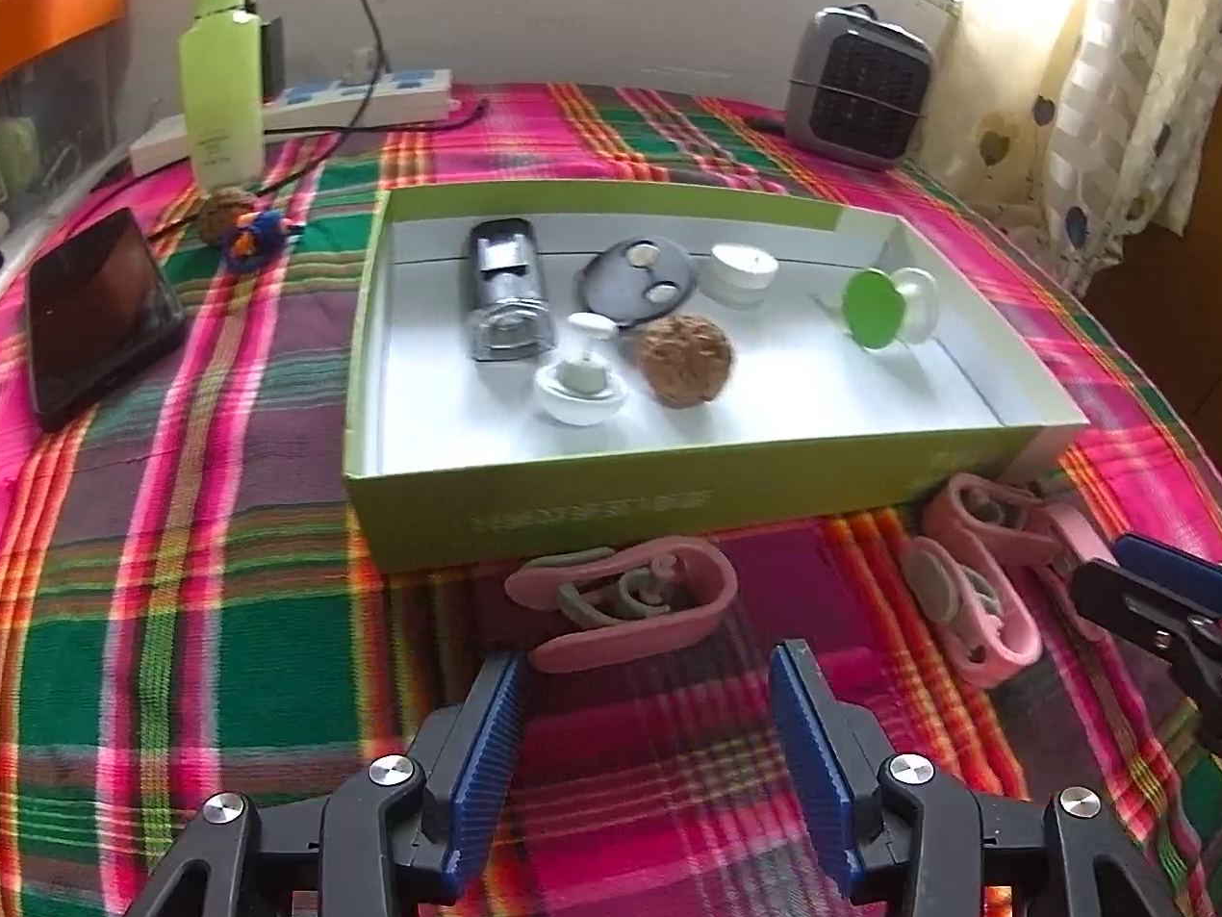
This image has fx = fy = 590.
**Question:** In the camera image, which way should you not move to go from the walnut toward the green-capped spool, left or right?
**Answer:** left

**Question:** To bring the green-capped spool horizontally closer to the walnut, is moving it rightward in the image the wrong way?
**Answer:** yes

